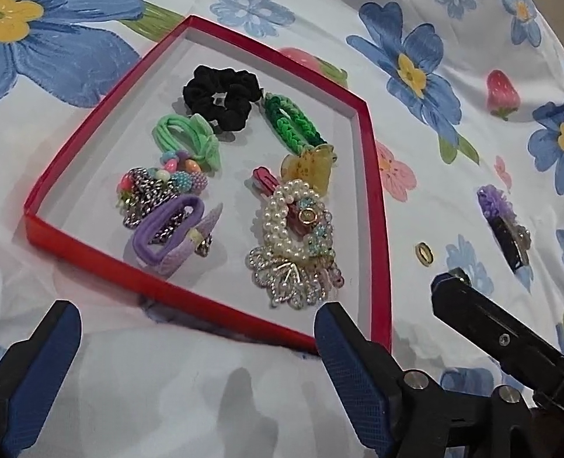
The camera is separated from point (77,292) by 14.8 cm.
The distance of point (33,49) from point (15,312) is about 21.8 cm.
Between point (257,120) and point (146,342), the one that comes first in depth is point (146,342).
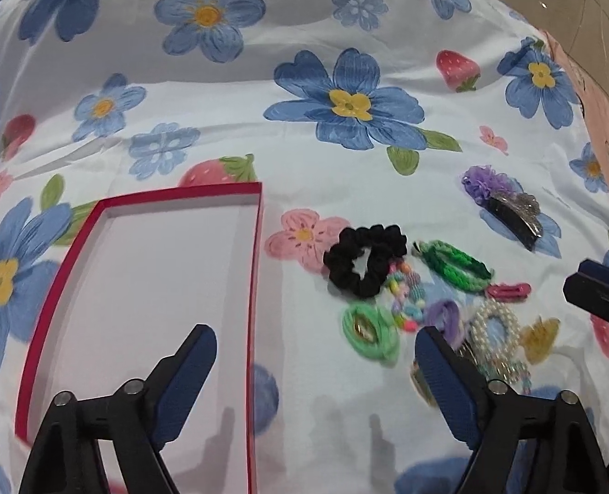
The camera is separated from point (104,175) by 32.3 cm.
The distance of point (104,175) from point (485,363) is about 49.3 cm.
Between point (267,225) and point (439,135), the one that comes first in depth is point (267,225).
